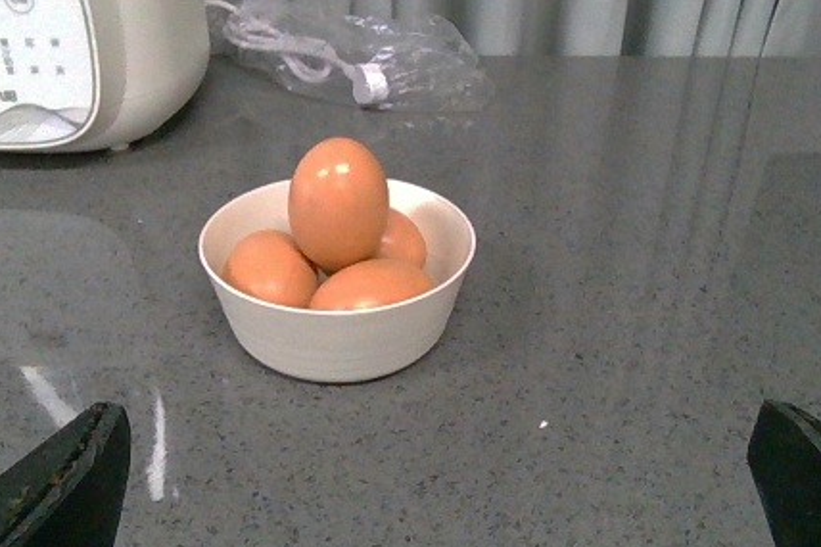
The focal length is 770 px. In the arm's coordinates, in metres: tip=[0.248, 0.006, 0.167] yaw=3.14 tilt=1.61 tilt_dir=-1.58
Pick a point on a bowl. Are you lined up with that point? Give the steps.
Bowl: pixel (325, 331)
Spot straight below the gripper: below the image
Gap right in the image ≈ -0.024 m
Gap up in the image ≈ 0.164 m
Image right, in the arm's axes = (cos(yaw), sin(yaw)) = (cos(3.14), sin(3.14)) = (-1.000, 0.002)
Image up, in the arm's axes = (-sin(yaw), cos(yaw)) = (-0.002, -1.000)
Move = gap right * image right + gap up * image up = -0.024 * (-1.000, 0.002) + 0.164 * (-0.002, -1.000) = (0.024, -0.164) m
Target = tip + move = (0.248, 0.006) + (0.024, -0.164) = (0.272, -0.158) m
Distance to move = sqrt(0.024^2 + (-0.164)^2) = 0.166 m
Lined up (within 0.02 m)? 0.166 >= 0.02, so no
